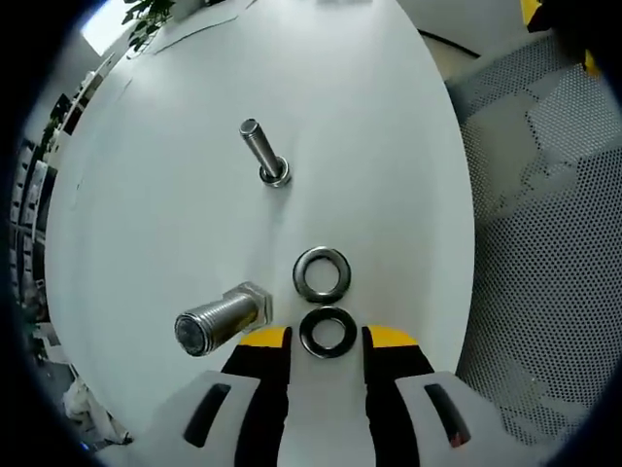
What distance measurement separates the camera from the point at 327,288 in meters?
0.128

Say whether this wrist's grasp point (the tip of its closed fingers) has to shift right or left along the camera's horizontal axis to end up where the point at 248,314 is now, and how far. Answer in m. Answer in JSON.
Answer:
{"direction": "left", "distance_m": 0.039}

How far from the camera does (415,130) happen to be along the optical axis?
142 mm

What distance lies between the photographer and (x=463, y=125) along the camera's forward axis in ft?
0.498

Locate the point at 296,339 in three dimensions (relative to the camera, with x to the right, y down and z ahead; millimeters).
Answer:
(-18, 69, 125)

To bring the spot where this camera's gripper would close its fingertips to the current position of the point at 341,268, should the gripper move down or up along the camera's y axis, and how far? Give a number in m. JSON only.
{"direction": "up", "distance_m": 0.031}

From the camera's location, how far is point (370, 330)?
0.314ft

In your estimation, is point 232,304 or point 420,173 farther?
point 420,173

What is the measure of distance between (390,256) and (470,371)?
141mm

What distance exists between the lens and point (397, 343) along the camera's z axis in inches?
3.11

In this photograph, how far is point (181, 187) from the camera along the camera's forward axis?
5.52 inches

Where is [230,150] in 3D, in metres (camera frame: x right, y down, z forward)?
(-0.075, -0.069, 0.143)

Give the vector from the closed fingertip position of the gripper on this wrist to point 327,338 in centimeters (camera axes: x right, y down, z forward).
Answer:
(0.5, 1.7, 0.0)

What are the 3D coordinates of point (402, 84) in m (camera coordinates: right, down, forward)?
(0.077, -0.148, 0.149)

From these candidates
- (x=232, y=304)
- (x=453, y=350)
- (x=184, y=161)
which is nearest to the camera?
(x=232, y=304)

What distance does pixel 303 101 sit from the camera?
0.482 feet

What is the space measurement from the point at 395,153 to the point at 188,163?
172 mm

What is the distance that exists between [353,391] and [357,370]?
20 mm

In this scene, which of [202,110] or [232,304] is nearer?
[232,304]

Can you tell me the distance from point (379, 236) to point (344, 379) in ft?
0.343

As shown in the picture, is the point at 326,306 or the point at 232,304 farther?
the point at 326,306

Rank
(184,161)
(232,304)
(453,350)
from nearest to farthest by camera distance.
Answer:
(232,304) < (453,350) < (184,161)

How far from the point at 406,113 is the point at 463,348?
21.3cm

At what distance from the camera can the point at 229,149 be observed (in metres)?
0.143

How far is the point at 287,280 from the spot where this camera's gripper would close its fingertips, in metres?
0.031

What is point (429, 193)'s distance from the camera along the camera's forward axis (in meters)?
0.135
